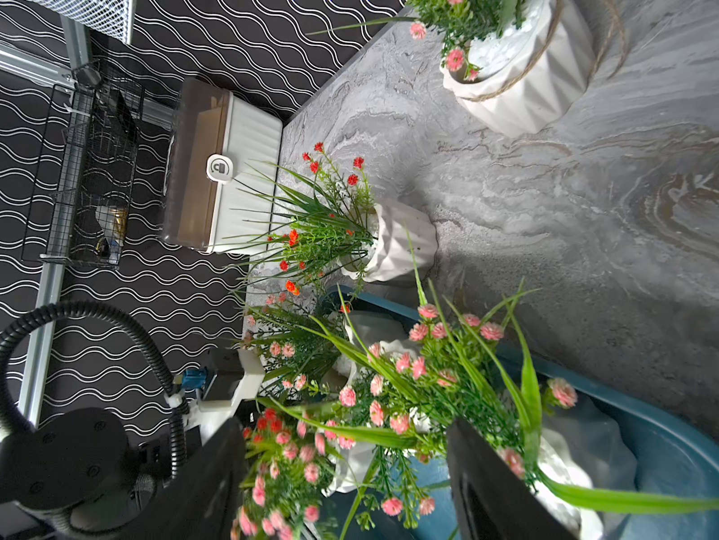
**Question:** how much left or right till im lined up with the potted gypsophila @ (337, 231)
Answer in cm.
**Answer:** left 1.1

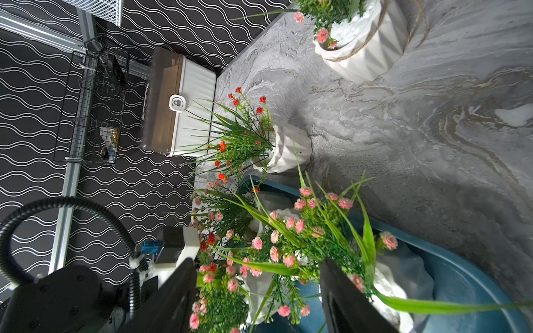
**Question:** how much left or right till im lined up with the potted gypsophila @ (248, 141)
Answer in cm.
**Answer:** left 1.7

